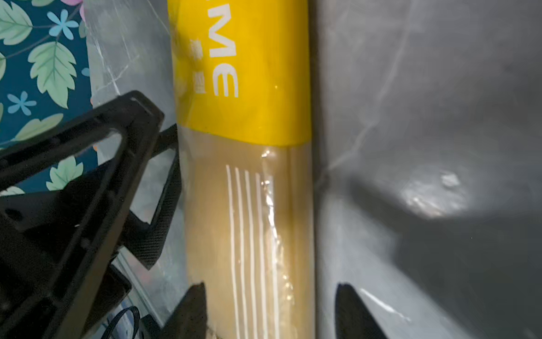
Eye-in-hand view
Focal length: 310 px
Please report the distance between the lens and the point at column 19, row 264. Answer in millimetres. Return JSON.
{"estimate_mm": 96}

Range to the point at column 373, row 0? Answer in millimetres. Return JSON.
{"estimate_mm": 93}

what's the real distance the point at column 516, row 332 to the point at column 427, row 5
Answer in millimetres. Return JSON.
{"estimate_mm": 88}

Let me know the depth of the point at column 516, row 332. Answer in millimetres. Return JSON.
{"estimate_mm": 92}

